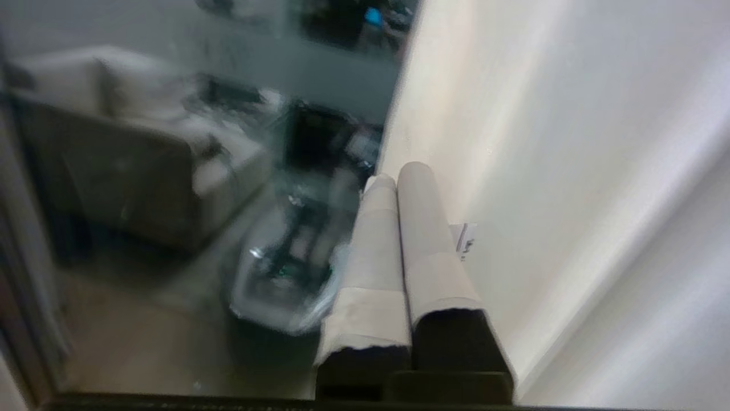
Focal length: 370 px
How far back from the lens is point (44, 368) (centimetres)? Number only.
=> 89.6
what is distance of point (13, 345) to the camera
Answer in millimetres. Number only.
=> 844
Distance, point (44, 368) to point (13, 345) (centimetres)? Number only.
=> 9.6
